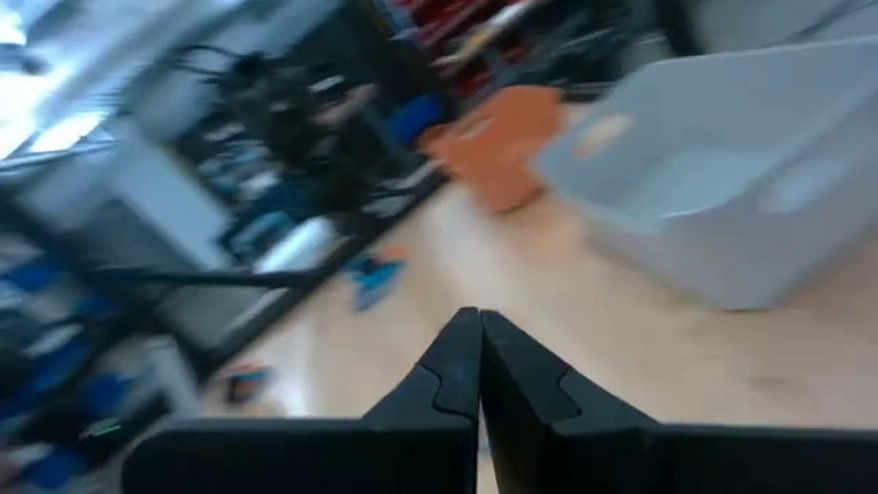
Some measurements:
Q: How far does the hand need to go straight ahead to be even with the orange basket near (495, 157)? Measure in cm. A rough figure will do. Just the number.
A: 38
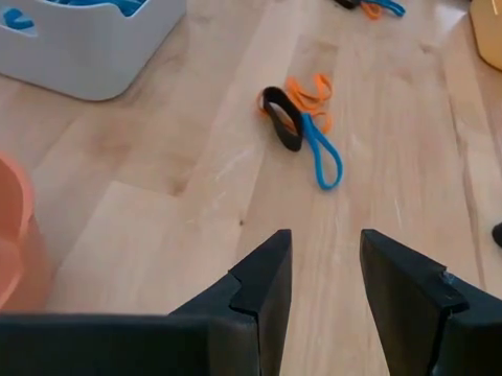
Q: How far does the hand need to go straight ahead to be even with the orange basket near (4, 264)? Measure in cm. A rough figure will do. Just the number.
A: 6
